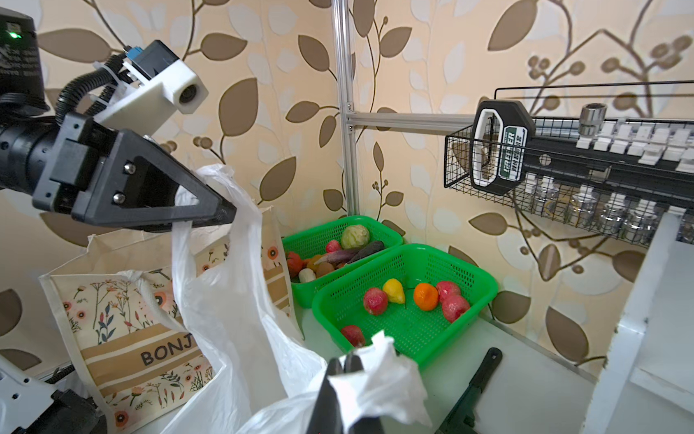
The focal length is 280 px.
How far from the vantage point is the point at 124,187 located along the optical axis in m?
0.19

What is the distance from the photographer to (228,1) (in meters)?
0.63

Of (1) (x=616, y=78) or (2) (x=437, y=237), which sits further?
(2) (x=437, y=237)

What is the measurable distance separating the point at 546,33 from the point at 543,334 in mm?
536

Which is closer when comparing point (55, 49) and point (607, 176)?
point (607, 176)

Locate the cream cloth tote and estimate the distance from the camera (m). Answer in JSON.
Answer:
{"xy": [140, 316], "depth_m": 0.452}

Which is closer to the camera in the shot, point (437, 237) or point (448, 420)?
point (448, 420)

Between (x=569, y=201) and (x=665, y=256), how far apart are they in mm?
147

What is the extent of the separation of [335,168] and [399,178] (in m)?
0.24

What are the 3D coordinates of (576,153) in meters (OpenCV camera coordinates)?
(0.273, -0.071, 0.331)

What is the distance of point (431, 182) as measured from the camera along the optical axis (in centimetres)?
71.1

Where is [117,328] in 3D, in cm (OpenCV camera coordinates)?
(-36.5, 16.6, 43.6)

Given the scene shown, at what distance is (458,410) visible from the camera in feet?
1.53

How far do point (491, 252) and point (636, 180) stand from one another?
0.35m

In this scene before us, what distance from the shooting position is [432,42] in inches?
24.03

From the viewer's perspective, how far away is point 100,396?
44.7cm

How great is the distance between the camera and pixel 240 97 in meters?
0.70

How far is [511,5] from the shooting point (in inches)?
18.83
